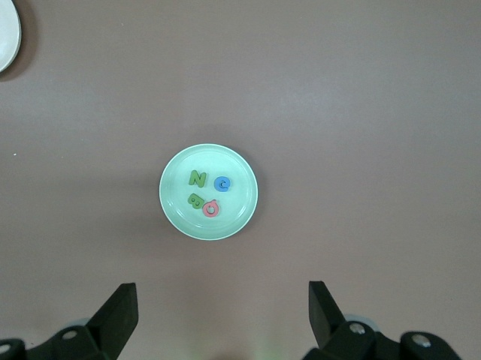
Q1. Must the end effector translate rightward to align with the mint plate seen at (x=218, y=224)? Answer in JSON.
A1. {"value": false}

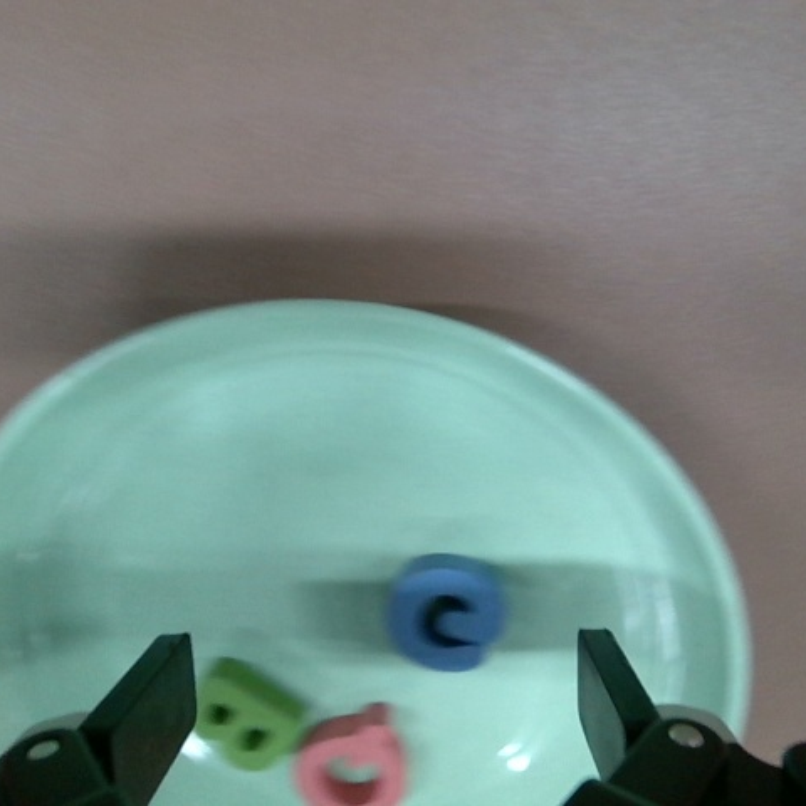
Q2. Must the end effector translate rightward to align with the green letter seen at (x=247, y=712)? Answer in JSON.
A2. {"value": false}

